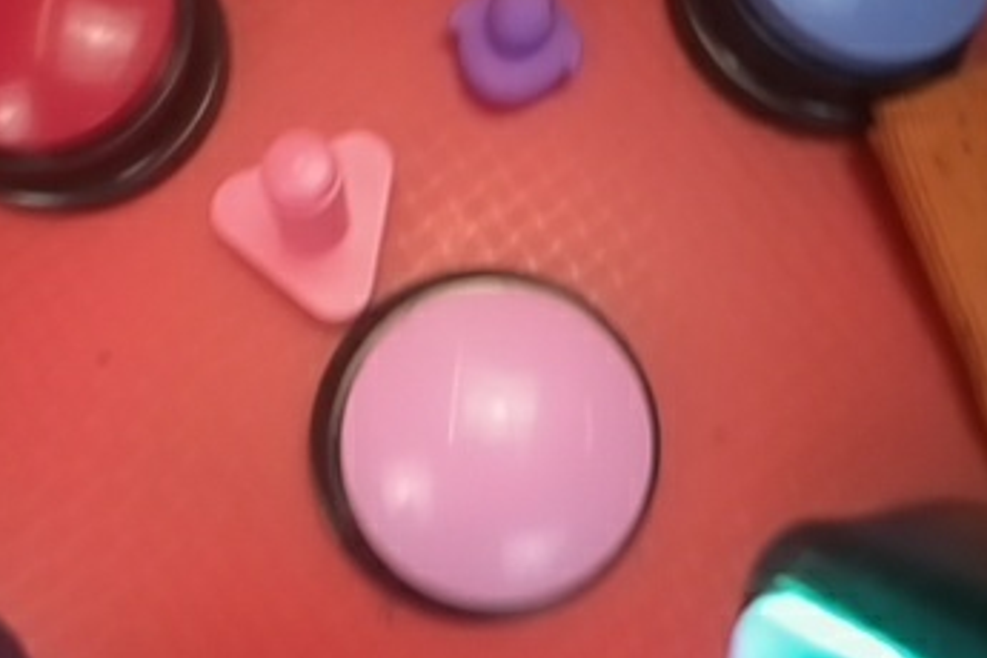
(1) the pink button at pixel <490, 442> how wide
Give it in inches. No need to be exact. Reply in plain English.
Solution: The breadth of the pink button at pixel <490, 442> is about 3 in.
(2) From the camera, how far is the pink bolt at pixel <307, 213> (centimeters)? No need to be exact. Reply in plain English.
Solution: The distance from the camera to the pink bolt at pixel <307, 213> is 20 cm.
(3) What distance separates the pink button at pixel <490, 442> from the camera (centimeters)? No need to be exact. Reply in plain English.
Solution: The pink button at pixel <490, 442> lies at roughly 21 cm from the camera.
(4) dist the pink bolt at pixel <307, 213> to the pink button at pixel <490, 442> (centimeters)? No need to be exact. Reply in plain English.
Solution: Taking depth into account, the pink bolt at pixel <307, 213> and the pink button at pixel <490, 442> are 6 cm apart.
